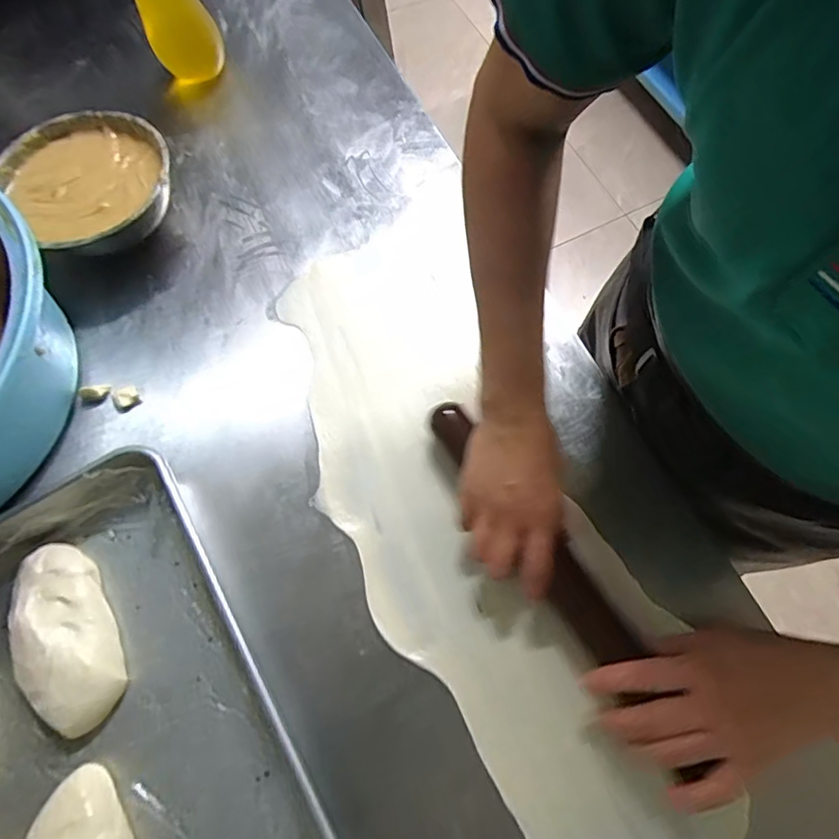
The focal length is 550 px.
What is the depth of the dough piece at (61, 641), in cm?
41.8
